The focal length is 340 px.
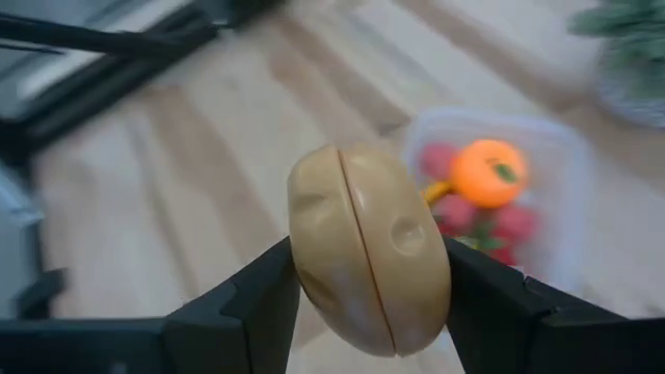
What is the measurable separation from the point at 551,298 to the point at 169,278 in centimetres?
32.9

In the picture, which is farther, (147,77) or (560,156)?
(147,77)

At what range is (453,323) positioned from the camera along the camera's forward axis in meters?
0.09

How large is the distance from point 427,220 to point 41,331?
0.238 feet

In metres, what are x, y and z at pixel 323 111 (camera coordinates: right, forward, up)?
(-0.011, 0.366, 0.084)

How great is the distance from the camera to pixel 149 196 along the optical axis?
369 millimetres

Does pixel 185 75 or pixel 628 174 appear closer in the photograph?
pixel 628 174

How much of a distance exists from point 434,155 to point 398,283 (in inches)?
8.63

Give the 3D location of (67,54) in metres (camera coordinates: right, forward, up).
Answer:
(-0.424, 0.530, 0.214)

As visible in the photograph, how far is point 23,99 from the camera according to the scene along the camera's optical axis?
0.47 m

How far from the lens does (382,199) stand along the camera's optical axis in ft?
0.25

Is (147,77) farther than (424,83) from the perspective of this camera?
Yes

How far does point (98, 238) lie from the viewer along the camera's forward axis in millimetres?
360

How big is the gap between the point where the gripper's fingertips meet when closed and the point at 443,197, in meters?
0.18

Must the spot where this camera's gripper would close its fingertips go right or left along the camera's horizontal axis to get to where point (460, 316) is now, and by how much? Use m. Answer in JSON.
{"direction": "right", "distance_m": 0.021}

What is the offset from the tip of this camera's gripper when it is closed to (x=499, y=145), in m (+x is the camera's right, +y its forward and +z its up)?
(0.112, 0.141, 0.051)

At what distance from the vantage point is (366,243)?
73 mm

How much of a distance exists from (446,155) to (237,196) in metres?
0.20

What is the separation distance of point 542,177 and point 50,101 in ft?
1.97

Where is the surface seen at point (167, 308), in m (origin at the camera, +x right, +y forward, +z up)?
(-0.152, 0.306, -0.108)

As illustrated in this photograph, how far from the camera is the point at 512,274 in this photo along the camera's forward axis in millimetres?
75

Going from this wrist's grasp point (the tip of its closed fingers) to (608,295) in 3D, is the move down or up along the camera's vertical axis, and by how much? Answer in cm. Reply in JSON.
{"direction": "down", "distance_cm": 5.6}

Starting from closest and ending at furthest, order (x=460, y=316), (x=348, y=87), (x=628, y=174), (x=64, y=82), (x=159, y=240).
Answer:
1. (x=460, y=316)
2. (x=628, y=174)
3. (x=159, y=240)
4. (x=348, y=87)
5. (x=64, y=82)

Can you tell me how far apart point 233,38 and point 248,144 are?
18.5 cm

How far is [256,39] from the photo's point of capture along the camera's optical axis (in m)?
0.45

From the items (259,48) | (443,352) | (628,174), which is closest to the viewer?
(443,352)

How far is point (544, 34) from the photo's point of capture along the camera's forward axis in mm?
344
